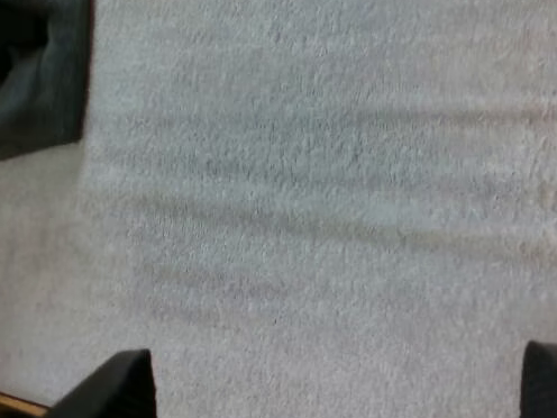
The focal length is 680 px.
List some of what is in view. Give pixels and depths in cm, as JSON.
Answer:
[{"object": "folded towel", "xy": [35, 78], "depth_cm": 55.7}]

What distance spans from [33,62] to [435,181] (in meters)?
0.359

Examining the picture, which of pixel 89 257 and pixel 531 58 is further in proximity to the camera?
pixel 89 257

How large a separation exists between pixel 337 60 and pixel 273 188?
0.292ft

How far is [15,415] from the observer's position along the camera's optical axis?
1.620 ft

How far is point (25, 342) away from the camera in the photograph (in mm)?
518

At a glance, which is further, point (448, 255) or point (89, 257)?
point (89, 257)

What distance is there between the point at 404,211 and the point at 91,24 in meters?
0.331

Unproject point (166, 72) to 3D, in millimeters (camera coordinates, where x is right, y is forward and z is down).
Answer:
(-82, 505, -100)

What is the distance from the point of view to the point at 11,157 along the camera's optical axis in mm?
581

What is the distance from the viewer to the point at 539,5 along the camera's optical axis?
0.362 m

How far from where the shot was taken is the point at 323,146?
416mm

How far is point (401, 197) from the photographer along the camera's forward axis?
37.9 cm

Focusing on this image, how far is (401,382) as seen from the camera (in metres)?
0.356

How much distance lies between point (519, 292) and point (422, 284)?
50 mm

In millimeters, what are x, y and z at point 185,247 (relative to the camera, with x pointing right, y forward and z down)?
(-61, 455, 26)

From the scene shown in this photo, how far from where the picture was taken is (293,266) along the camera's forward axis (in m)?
0.407
